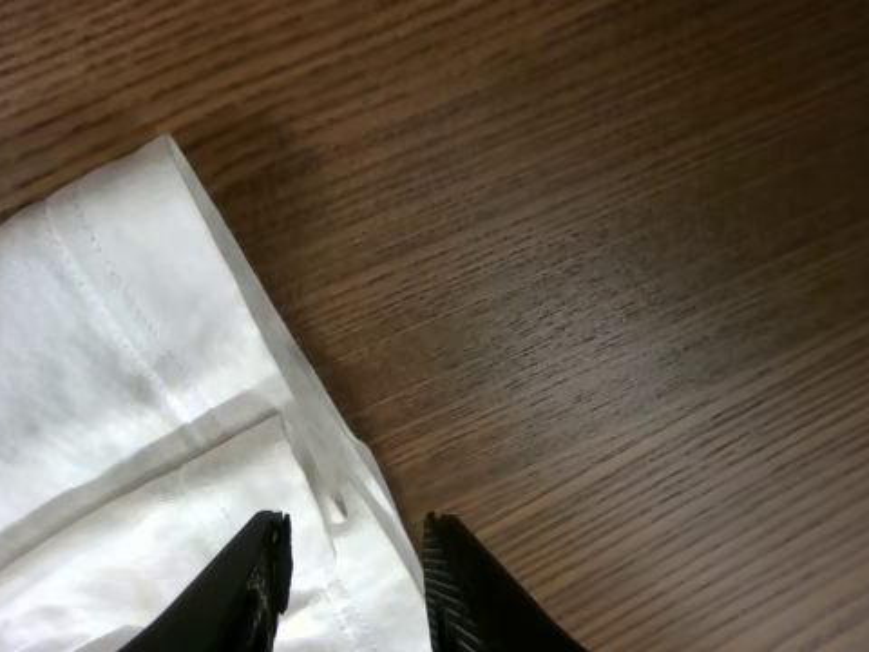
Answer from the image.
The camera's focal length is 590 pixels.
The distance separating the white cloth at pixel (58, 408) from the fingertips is 7.7 centimetres.
